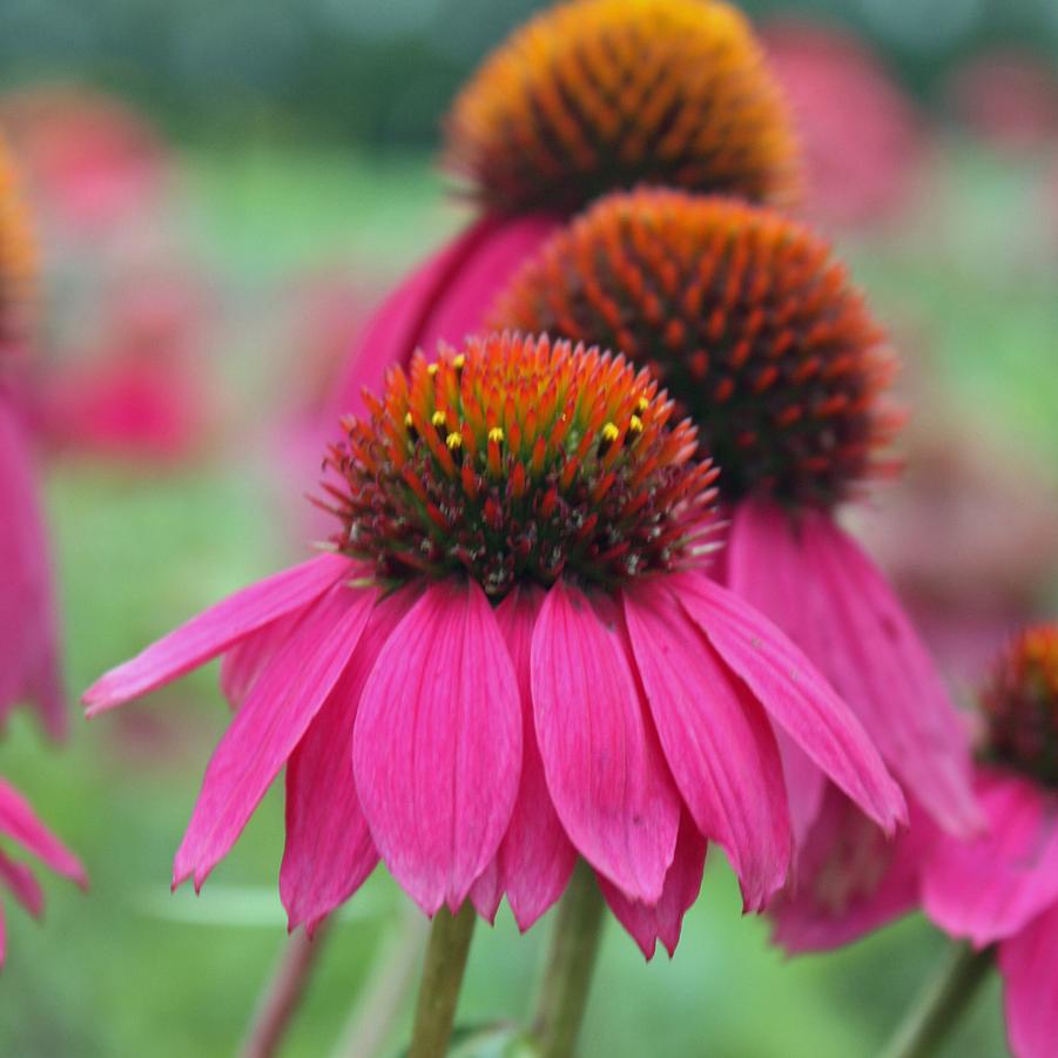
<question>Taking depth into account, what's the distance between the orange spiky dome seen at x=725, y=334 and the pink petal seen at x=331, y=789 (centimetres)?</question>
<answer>7.8</answer>
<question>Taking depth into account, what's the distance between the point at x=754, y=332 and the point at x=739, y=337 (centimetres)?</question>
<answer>0.2</answer>
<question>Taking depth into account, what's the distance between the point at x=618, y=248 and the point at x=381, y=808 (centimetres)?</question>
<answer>8.7</answer>
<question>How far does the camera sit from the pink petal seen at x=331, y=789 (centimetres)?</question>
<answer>19.6</answer>
